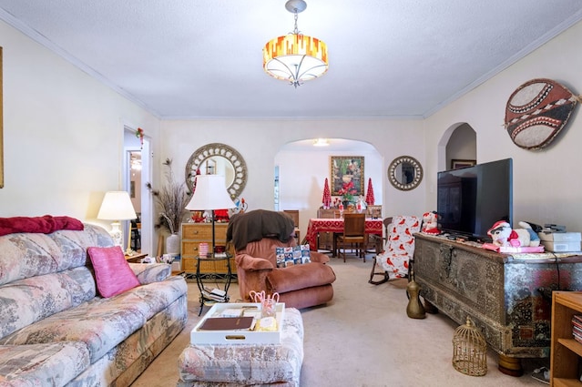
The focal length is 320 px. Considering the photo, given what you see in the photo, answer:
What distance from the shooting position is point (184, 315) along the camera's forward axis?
9.80ft

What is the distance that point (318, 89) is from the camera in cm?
412

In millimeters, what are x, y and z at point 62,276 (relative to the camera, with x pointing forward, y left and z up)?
(2346, 1672, -606)

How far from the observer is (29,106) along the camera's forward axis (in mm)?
2673

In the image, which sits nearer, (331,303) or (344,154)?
(331,303)

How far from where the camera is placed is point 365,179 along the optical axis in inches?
338

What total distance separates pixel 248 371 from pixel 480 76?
3880mm

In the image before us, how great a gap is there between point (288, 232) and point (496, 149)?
8.36 feet

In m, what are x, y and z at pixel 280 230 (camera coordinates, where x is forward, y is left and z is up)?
(3.96, 0.13, -0.46)

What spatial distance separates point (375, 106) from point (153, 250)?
4226 millimetres

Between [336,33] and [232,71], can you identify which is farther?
[232,71]

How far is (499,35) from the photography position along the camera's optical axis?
2764mm

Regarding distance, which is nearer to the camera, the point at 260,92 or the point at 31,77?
the point at 31,77

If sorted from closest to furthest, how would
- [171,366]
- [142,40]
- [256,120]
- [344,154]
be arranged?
[171,366], [142,40], [256,120], [344,154]

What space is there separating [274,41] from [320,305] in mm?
2743

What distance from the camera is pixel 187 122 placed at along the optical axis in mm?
5583

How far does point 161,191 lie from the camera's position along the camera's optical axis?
18.1ft

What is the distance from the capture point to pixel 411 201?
220 inches

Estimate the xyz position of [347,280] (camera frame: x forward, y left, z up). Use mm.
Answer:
(4692, -829, -1281)

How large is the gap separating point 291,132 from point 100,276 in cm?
381

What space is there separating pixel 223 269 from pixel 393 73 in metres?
3.47

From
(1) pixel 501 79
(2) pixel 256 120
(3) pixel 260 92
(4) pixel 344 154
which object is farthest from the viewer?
(4) pixel 344 154

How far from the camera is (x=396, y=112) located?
5327 mm
